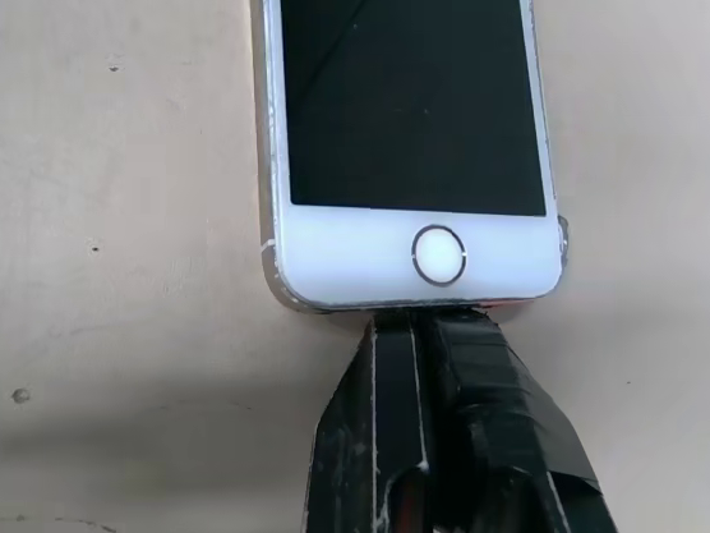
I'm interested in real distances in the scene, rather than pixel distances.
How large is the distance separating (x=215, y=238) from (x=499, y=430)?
57mm

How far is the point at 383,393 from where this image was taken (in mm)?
65

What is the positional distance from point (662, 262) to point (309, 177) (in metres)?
0.097

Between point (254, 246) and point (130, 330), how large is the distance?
0.025 m

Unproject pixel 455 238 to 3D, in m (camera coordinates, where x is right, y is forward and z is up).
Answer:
(0.018, 0.091, 0.005)

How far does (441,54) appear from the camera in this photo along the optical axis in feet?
0.311

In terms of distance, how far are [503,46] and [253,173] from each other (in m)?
0.057

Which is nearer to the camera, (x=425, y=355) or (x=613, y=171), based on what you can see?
(x=425, y=355)

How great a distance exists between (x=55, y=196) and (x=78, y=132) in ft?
0.037

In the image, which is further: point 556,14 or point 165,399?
point 556,14

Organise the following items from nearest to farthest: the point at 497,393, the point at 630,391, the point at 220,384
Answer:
the point at 497,393 → the point at 220,384 → the point at 630,391

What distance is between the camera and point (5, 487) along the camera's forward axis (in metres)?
0.076

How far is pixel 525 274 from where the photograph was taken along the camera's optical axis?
0.332ft

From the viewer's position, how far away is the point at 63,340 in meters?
0.081

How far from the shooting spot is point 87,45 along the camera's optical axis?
0.282 feet

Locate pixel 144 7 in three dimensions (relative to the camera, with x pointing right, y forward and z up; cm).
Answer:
(-3.7, 9.0, 4.6)

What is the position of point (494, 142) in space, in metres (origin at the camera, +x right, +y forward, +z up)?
(0.027, 0.098, 0.024)

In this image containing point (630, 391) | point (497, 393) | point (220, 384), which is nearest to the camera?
point (497, 393)

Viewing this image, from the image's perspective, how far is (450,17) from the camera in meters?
0.098

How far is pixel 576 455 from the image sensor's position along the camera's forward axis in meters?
0.061

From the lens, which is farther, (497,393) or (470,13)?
(470,13)

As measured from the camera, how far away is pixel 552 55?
119 millimetres

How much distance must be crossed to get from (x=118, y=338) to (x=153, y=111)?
0.129ft
